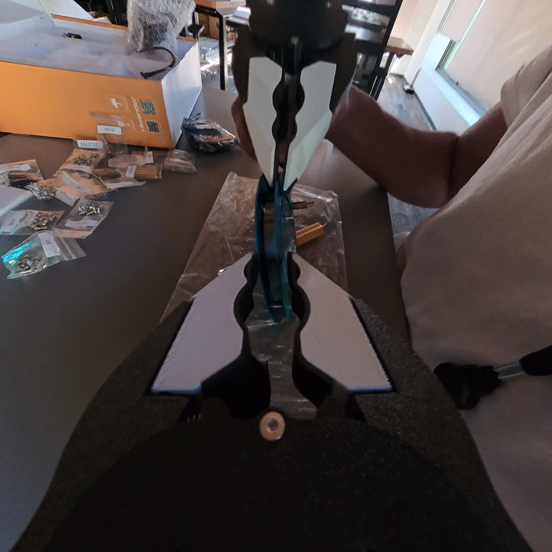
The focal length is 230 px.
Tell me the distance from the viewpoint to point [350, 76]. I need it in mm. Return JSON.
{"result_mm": 164}
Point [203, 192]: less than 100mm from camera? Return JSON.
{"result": false}
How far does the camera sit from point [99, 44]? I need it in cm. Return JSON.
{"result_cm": 43.8}
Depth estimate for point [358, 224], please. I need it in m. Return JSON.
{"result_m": 0.329}
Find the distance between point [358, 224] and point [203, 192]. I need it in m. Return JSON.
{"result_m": 0.221}
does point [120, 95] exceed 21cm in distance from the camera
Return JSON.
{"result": true}
